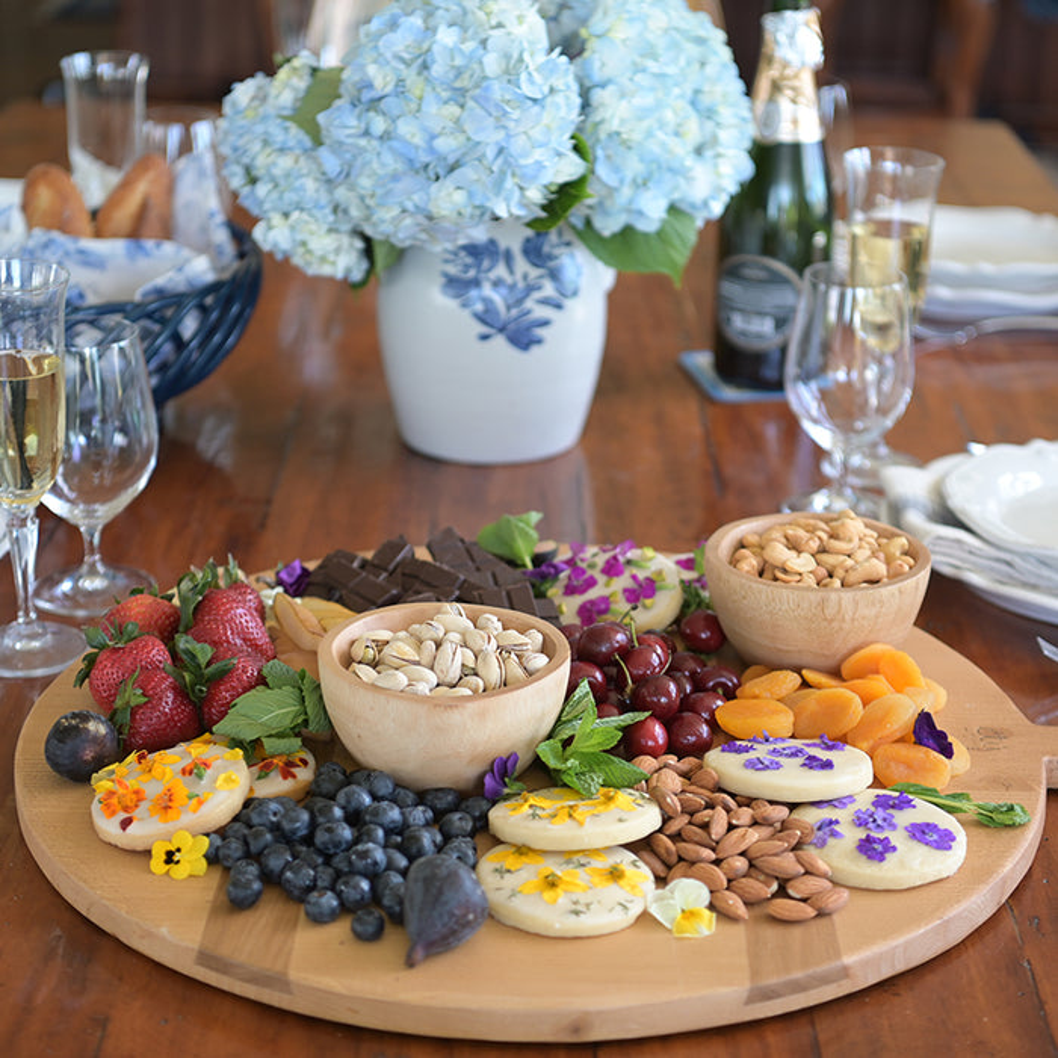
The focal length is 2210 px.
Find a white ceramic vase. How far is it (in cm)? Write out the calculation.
Location: (493, 345)
Opposite edges: (420, 451), (572, 233)
Apparent size = sqrt((572 - 420)^2 + (451 - 233)^2) = 266 px
Actual size: about 17.4 cm
Depth = focal length * actual size / apparent size = 2210 * 17.4 / 266 = 144.6 cm
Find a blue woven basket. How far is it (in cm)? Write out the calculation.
Location: (191, 324)
Opposite edges: (144, 354), (260, 275)
Apparent size = sqrt((260 - 144)^2 + (354 - 275)^2) = 140 px
Actual size: about 9.3 cm
Depth = focal length * actual size / apparent size = 2210 * 9.3 / 140 = 146.8 cm
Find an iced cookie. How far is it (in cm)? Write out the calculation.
Location: (884, 839)
Opposite edges: (792, 813), (965, 850)
Apparent size = sqrt((965 - 792)^2 + (850 - 813)^2) = 177 px
Actual size: about 8.1 cm
Depth = focal length * actual size / apparent size = 2210 * 8.1 / 177 = 101.1 cm
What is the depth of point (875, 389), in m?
1.401
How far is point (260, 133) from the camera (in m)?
1.384
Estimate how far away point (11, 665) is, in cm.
120.5
